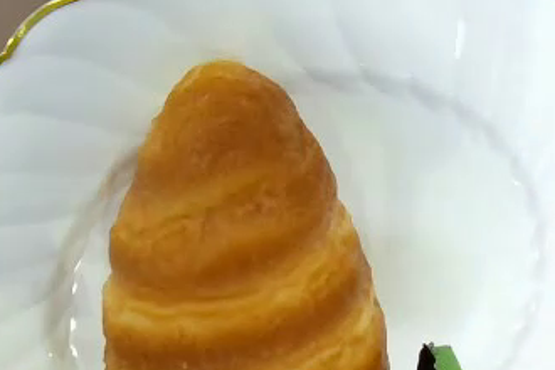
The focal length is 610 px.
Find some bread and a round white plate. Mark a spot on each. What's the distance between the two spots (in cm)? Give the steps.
Bread: pixel (243, 303), depth ≈ 11.8 cm
Round white plate: pixel (496, 167), depth ≈ 14.5 cm
Offset across the image ≈ 7.5 cm
Depth offset = 14.5 − 11.8 = 2.7 cm
Distance = √(offset across the image² + depth offset²) = √(7.5² + 2.7²) = 8.0 cm
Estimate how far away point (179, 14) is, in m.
0.120
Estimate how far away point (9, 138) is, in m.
0.129
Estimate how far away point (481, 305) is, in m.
0.165
